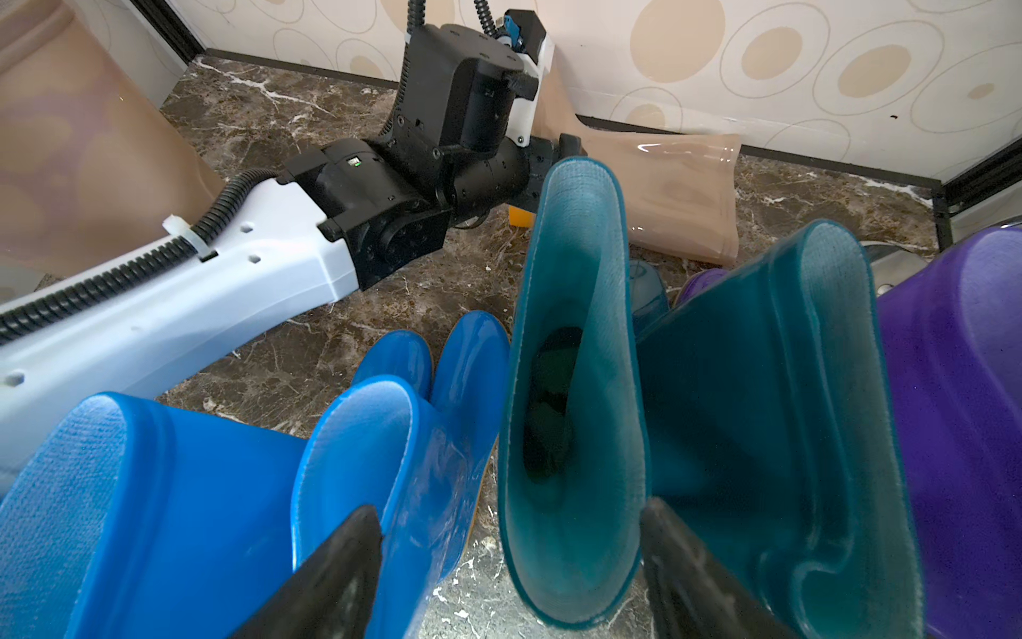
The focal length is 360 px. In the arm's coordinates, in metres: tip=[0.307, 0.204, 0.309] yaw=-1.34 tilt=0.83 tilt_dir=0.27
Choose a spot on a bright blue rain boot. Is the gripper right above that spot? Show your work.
Bright blue rain boot: at (147, 540)
Going straight down, the gripper lands at: (514, 509)
Error right in the picture ≈ -0.135 m
Error up in the picture ≈ -0.012 m
Picture right, in the arm's axes = (cos(yaw), sin(yaw)) = (cos(-1.34), sin(-1.34)) = (0.229, -0.973)
Picture up, in the arm's axes = (-sin(yaw), cos(yaw)) = (0.973, 0.229)
Move = error right * picture right + error up * picture up = -0.135 * (0.229, -0.973) + (-0.012) * (0.973, 0.229) = (-0.043, 0.129) m
New position = tip + move = (0.307, 0.204) + (-0.043, 0.129) = (0.264, 0.333) m
Length of the move = sqrt((-0.043)^2 + 0.129^2) = 0.136 m
Lined up (within 0.02 m)? 0.136 >= 0.02, so no
